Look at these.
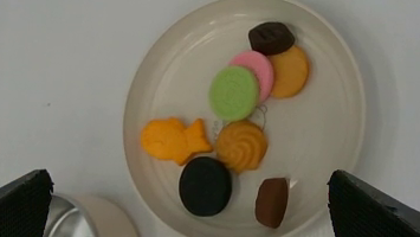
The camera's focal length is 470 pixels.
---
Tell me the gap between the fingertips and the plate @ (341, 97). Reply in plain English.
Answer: The straight-line distance between the gripper tips and the plate @ (341, 97) is 22.4 cm.
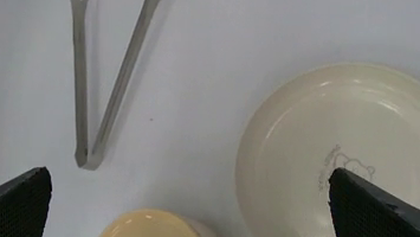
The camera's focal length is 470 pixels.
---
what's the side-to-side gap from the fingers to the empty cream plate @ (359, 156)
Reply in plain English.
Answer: To line the gripper up with the empty cream plate @ (359, 156), it needs to move 14.9 cm right.
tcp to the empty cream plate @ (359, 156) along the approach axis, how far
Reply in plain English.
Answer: Counting only the direction the gripper points, the empty cream plate @ (359, 156) is ahead of the jaw tips by 15.6 cm.
